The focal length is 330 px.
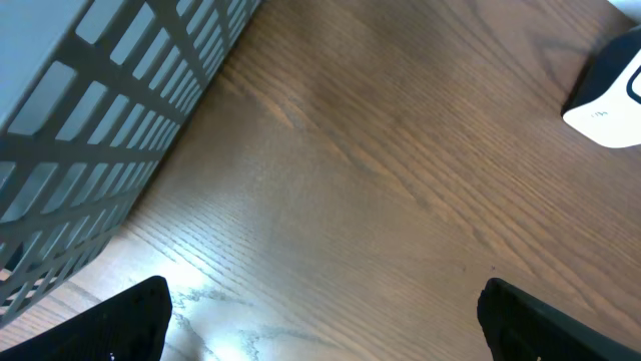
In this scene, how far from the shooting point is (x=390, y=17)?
1.200 ft

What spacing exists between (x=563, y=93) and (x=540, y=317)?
1.443 ft

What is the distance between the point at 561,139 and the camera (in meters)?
0.403

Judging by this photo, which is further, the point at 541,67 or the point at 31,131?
the point at 541,67

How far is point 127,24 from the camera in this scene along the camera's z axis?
0.402 ft

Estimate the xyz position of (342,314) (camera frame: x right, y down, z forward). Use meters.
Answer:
(0.021, 0.148, 0.361)

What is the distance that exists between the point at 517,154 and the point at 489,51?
5.06 inches

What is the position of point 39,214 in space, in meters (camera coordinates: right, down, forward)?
(-0.129, 0.015, 0.146)

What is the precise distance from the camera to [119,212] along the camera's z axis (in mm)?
273

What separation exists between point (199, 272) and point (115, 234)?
0.089 m

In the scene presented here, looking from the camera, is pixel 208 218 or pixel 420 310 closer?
pixel 208 218

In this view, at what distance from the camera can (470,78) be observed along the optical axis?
1.254 feet

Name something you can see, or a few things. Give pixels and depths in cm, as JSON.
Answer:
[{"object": "scanner", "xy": [611, 95], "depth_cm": 34.3}]

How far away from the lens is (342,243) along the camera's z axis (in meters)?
0.360

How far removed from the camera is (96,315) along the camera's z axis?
69 mm

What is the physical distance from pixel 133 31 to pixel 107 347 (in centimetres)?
11.7

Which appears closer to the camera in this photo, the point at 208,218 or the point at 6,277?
the point at 6,277

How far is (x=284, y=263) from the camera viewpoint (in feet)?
1.149
